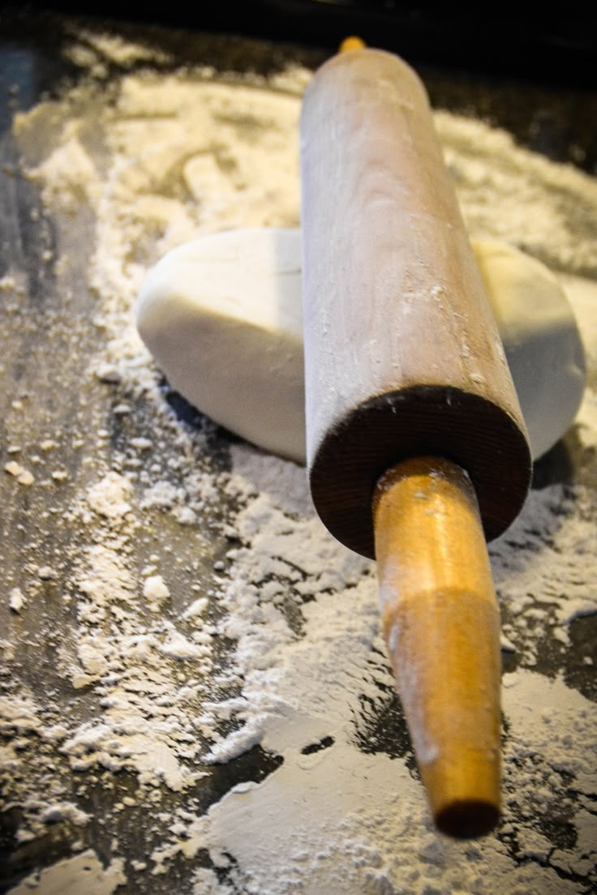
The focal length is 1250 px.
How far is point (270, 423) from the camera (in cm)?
46.3
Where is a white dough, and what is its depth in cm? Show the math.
Pixel: (259, 336)
Edges: (137, 321), (581, 350)
Apparent size = √((581 - 137)² + (350 - 321)²) = 445 px
Actual size ≈ 16.6 cm
Distance from the camera = focal length × actual size / apparent size = 1250 × 16.6 / 445 = 46.6 cm
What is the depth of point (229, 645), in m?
0.408
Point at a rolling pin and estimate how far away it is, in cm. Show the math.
Pixel: (408, 413)
Edges: (354, 49), (473, 832)
Apparent size = √((473 - 354)² + (832 - 49)²) = 792 px
Actual size ≈ 23.0 cm
Distance from the camera = focal length × actual size / apparent size = 1250 × 23.0 / 792 = 36.3 cm
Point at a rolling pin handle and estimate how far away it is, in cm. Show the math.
Pixel: (443, 635)
Edges: (418, 460), (467, 836)
Apparent size = √((467 - 418)² + (836 - 460)²) = 379 px
Actual size ≈ 10.0 cm
Distance from the camera = focal length × actual size / apparent size = 1250 × 10.0 / 379 = 33.0 cm
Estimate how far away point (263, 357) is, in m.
0.455
